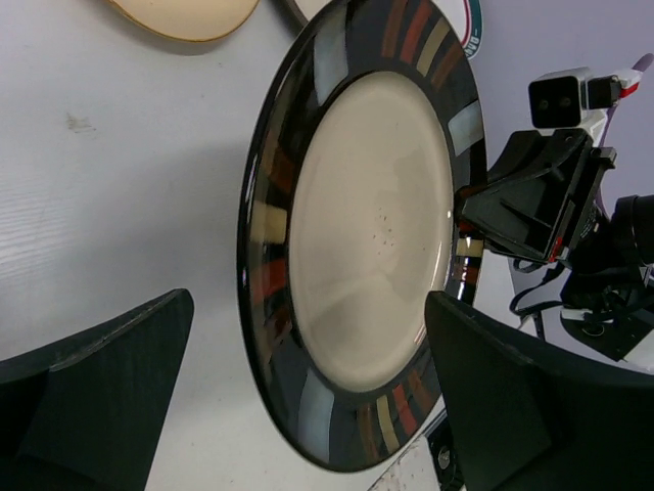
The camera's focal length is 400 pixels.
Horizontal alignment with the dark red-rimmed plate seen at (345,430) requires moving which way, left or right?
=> right
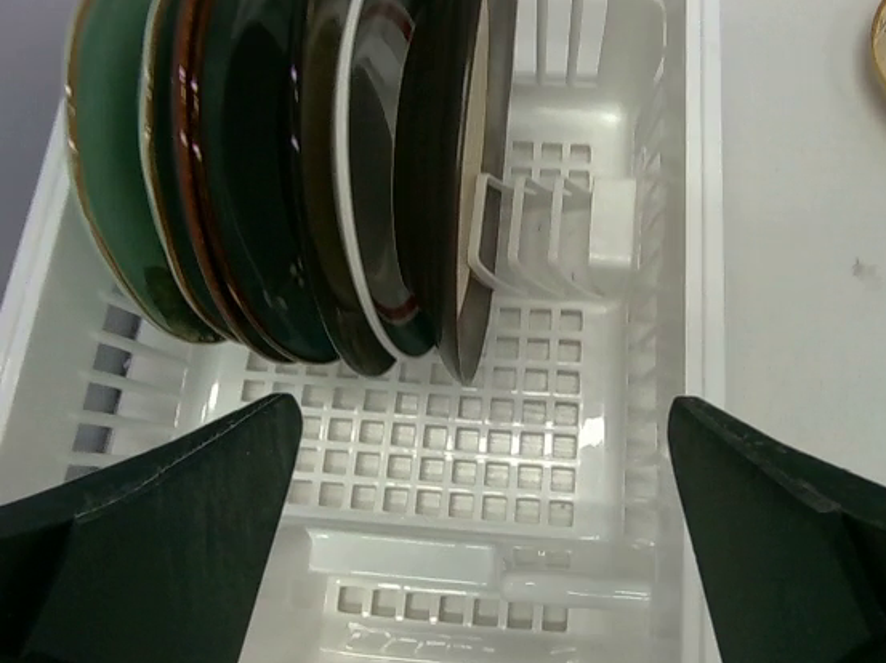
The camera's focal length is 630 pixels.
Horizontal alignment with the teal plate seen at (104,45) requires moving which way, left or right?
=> left
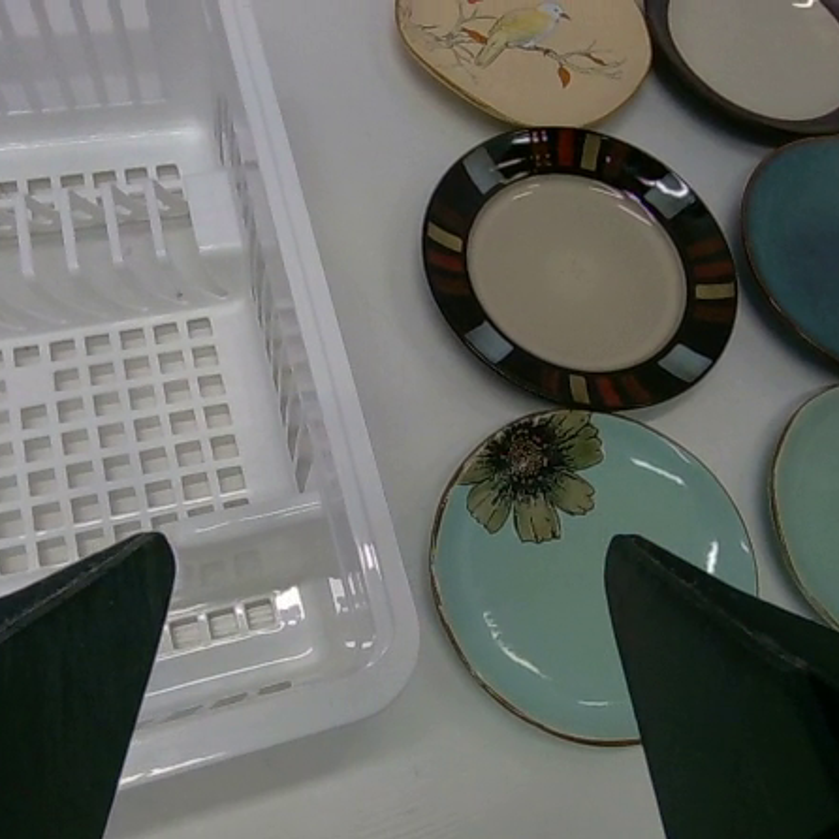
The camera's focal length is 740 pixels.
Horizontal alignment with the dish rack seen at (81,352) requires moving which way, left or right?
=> left
